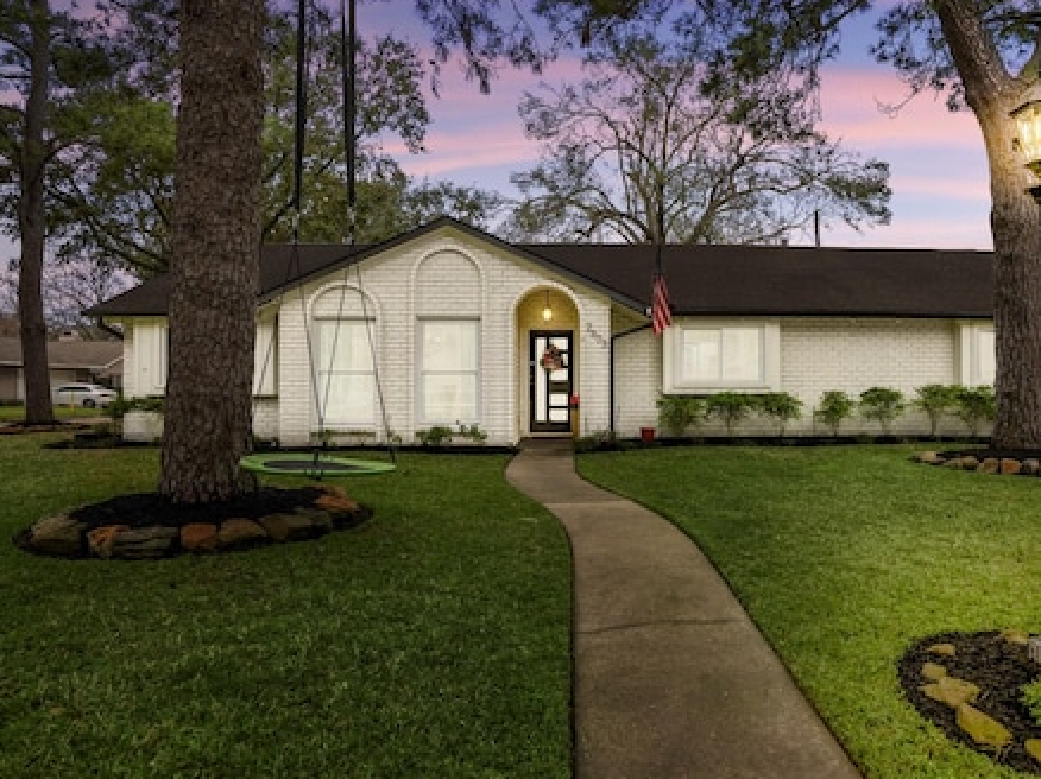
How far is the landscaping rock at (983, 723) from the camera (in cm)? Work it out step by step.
Opposite edges: (955, 709), (1009, 744)
True size: about 28.2 cm
Size in pixels = sqrt((1009 - 955)^2 + (744 - 709)^2) = 64 px
Focal length: about 660 px
Depth = focal length * true size / size in pixels = 660 * 28.2 / 64 = 290.8 cm
